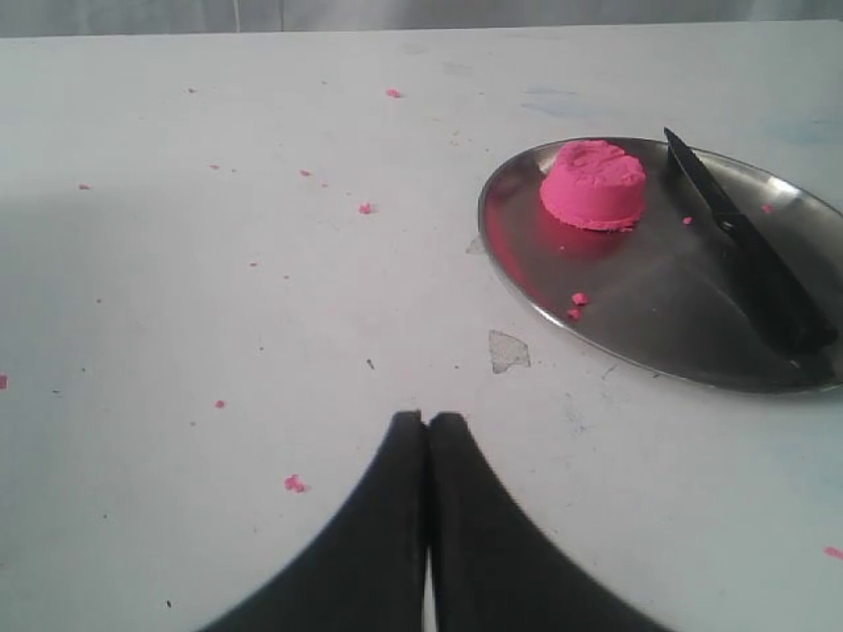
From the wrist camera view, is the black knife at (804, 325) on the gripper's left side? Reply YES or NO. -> NO
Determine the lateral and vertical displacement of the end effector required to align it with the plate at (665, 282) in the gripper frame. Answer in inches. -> 5.7in right / 2.5in down
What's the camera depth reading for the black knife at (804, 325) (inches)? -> 13.6in
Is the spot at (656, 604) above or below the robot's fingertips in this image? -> below
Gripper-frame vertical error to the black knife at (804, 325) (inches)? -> 2.7in down
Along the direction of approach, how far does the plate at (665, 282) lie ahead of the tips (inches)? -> 10.5in
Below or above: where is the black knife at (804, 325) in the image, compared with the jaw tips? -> above
